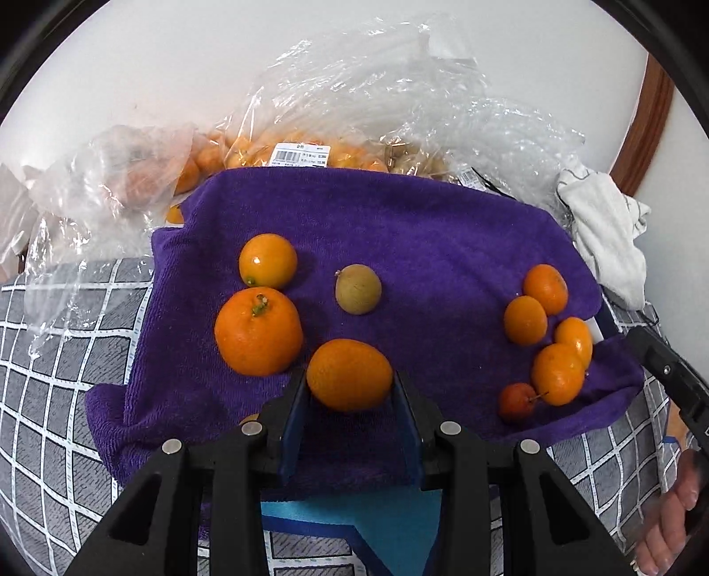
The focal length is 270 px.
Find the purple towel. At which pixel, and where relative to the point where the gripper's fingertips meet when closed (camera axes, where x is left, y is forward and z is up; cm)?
(421, 231), offset (-5.9, 8.1, 9.8)

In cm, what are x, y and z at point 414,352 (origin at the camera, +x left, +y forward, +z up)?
(-3.6, 14.9, -2.5)

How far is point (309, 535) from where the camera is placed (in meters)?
0.090

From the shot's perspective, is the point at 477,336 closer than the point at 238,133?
Yes

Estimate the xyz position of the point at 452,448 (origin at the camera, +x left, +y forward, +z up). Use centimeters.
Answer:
(-2.9, 6.7, -4.0)

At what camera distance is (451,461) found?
6.4 cm

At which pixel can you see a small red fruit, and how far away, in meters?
(515,401), 0.122 meters

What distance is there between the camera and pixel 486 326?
0.165 m

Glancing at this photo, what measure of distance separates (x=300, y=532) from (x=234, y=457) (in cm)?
6.8

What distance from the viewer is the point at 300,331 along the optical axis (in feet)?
0.407

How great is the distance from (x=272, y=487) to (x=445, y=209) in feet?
0.751

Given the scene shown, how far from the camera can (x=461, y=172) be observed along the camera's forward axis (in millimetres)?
236

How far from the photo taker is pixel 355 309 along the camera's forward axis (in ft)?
0.485

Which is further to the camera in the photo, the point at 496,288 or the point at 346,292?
the point at 496,288

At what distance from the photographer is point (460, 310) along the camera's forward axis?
17.0 centimetres

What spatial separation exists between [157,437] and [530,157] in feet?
1.484

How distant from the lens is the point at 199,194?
0.168 meters

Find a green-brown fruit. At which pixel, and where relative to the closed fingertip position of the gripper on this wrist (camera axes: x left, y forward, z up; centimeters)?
(358,289), offset (-0.5, 1.3, 4.4)

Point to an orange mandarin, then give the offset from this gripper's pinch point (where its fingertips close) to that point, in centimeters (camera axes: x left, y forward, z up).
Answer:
(349,375), offset (0.0, -2.8, 0.9)

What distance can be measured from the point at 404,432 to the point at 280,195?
17.9cm

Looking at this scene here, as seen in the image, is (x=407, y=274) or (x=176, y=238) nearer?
(x=176, y=238)
